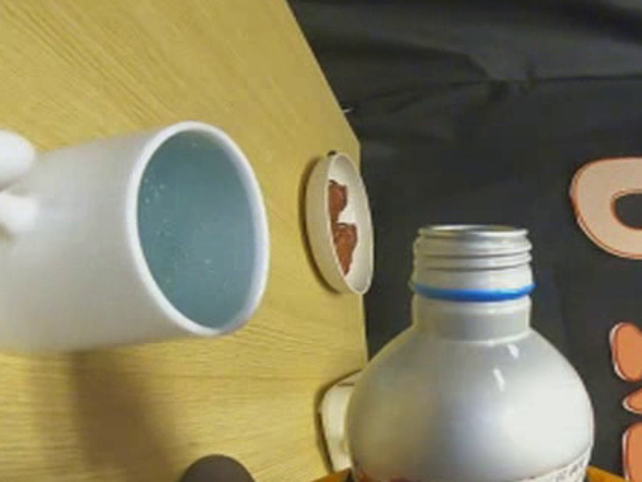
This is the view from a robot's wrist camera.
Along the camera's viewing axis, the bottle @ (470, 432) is 4in out.
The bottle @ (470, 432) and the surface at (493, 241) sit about 2in from each other.
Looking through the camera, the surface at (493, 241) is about 4in away.
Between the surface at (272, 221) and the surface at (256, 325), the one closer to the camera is the surface at (256, 325).
